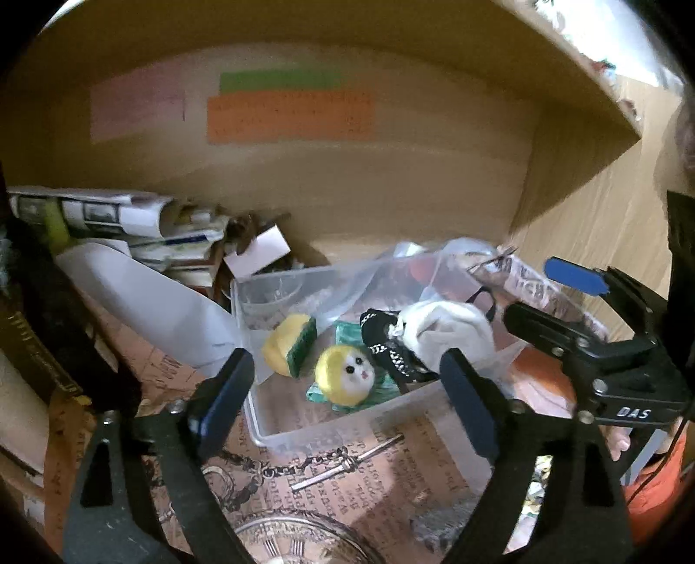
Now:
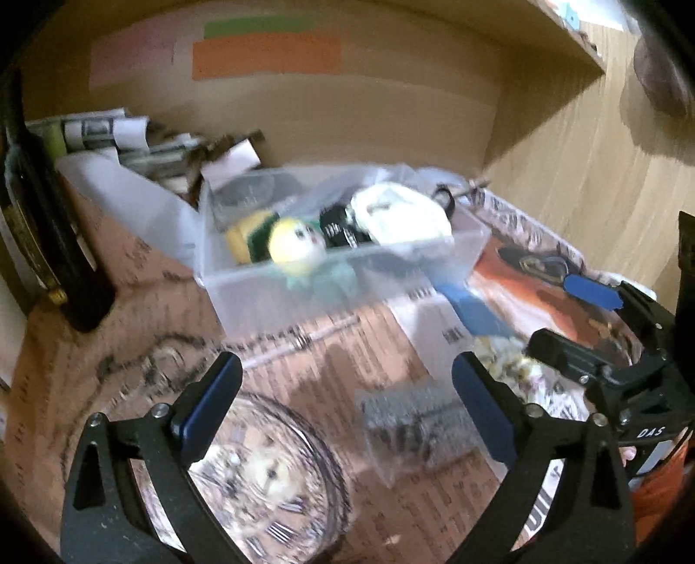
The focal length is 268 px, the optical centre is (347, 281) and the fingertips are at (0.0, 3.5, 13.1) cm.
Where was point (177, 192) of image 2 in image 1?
[200, 288]
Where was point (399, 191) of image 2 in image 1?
[447, 307]
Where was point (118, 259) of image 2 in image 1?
[143, 365]
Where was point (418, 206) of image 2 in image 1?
[465, 323]
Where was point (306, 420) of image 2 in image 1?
[359, 533]
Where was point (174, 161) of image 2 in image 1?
[195, 259]
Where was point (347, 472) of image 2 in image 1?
out of view
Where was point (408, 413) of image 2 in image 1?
[450, 526]
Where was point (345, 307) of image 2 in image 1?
[390, 425]
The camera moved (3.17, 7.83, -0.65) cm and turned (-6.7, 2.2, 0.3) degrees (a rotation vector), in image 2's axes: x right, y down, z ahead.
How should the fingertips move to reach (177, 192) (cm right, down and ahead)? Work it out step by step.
In image 1: (200, 288)
Lens distortion: too large to triangulate
Depth by eye ~ 24.7 cm
Right of the camera ~ -19.3 cm
Down from the camera ~ -10.0 cm
Offset = (right, down, depth) - fingertips = (-19.3, -10.0, 24.7) - (0.0, 3.5, 13.1) = (-19.3, -13.5, 11.6) cm
Would closing now pinch that exact spot? no
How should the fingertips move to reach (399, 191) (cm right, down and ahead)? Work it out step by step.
In image 1: (447, 307)
Lens distortion: too large to triangulate
Depth by eye ~ 23.0 cm
Right of the camera ~ 4.7 cm
Down from the camera ~ -8.2 cm
Offset = (right, down, depth) - fingertips = (4.7, -8.2, 23.0) - (0.0, 3.5, 13.1) = (4.7, -11.7, 9.9) cm
Would closing now pinch that exact spot? no
